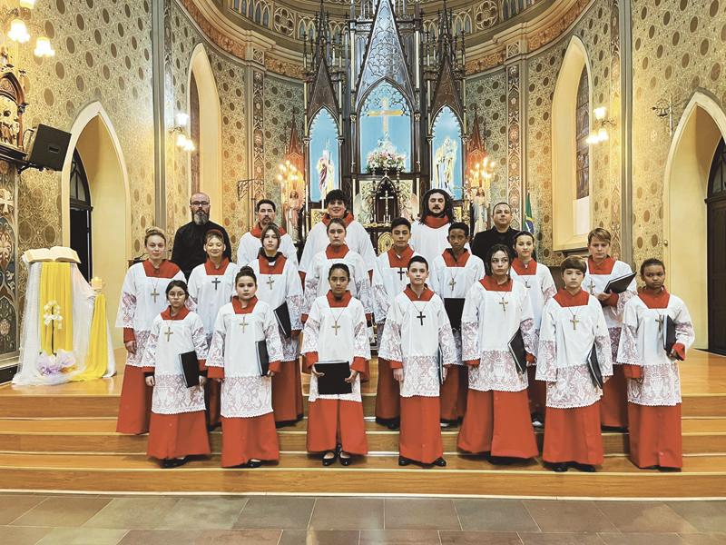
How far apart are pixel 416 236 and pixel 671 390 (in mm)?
2593

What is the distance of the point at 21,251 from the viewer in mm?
6520

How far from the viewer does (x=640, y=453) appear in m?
4.41

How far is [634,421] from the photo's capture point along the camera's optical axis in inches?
178

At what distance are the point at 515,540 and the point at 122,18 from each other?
917cm

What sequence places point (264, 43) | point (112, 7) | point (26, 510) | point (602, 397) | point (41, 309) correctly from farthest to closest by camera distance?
1. point (264, 43)
2. point (112, 7)
3. point (41, 309)
4. point (602, 397)
5. point (26, 510)

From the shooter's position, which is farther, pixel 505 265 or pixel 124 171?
pixel 124 171

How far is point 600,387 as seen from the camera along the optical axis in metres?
4.34

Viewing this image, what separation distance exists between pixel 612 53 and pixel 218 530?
998 centimetres

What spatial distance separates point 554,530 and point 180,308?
129 inches

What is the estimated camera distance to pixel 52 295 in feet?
20.9

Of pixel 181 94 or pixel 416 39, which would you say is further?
pixel 416 39

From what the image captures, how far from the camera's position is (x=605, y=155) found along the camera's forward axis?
33.9ft

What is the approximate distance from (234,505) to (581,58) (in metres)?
11.4

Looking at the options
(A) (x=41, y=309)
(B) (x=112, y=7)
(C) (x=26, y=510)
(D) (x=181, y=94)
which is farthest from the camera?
(D) (x=181, y=94)

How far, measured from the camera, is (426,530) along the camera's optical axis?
145 inches

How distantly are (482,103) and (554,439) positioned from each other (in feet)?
36.8

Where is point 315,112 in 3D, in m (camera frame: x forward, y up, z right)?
(13.76, 3.99, -1.19)

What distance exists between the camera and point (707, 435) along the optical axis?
187 inches

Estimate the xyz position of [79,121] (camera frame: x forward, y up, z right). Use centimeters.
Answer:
(758, 207, -389)

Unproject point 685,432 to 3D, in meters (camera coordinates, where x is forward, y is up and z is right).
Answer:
(4.81, -1.39, 2.81)

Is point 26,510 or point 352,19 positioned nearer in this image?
point 26,510

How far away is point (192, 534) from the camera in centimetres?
366
